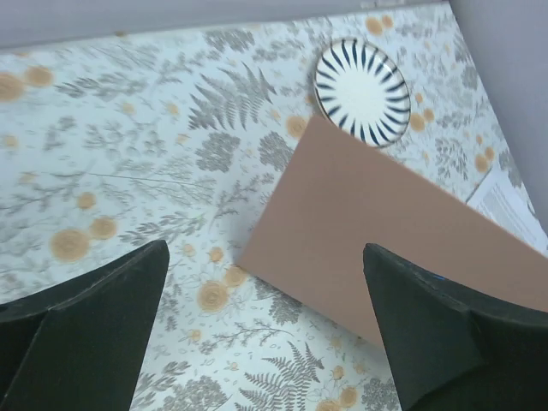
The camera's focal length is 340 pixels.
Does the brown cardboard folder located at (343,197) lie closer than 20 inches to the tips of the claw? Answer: Yes.
